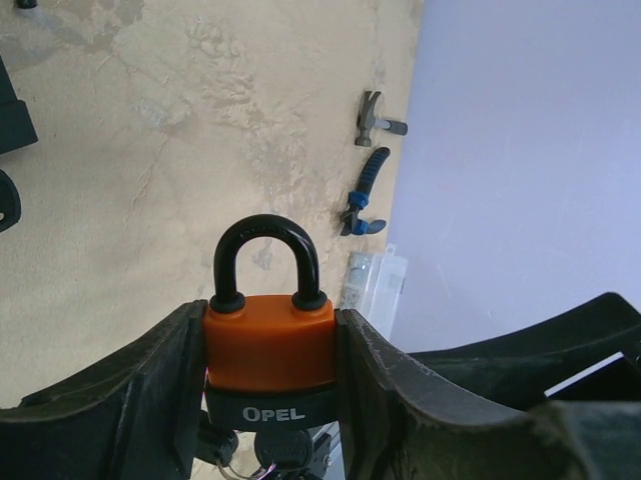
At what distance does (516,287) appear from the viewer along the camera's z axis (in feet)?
2.19

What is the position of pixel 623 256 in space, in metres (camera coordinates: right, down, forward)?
(0.410, 0.023, 0.604)

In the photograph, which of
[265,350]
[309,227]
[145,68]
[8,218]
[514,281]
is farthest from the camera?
[514,281]

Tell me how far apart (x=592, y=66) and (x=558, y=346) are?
569mm

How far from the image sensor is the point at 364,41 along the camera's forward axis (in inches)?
18.95

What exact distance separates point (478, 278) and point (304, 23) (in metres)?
0.48

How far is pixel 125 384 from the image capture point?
7.5 cm

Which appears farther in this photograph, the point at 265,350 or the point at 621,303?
the point at 621,303

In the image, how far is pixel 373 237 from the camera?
2.097 feet

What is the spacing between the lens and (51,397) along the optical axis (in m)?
0.07

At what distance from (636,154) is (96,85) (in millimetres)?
649

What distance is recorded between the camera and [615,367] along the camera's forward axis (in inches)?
7.70

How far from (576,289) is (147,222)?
60.6 cm

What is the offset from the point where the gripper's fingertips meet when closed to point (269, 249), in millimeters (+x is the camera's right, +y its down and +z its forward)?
(-30, -17, 246)

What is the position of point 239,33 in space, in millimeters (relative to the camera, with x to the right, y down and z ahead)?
(-57, -145, 299)

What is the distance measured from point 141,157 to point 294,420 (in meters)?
0.18

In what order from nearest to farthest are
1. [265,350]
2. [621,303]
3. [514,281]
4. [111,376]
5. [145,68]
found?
[111,376] < [265,350] < [621,303] < [145,68] < [514,281]

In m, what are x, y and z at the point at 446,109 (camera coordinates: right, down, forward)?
(0.196, -0.205, 0.688)

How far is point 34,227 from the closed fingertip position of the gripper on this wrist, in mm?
134

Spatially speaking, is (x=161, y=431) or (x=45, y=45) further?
(x=45, y=45)

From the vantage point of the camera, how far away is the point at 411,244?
0.73m

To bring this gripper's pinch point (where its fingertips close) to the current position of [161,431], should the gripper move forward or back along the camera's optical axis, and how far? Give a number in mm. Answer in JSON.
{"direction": "back", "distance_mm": 60}

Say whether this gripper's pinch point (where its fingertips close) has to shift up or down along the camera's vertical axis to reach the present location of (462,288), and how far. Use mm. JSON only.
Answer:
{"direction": "down", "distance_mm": 53}

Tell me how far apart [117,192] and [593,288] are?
0.64m

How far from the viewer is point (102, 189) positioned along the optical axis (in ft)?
0.74

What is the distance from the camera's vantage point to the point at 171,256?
0.28 metres

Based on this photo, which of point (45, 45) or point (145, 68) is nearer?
point (45, 45)
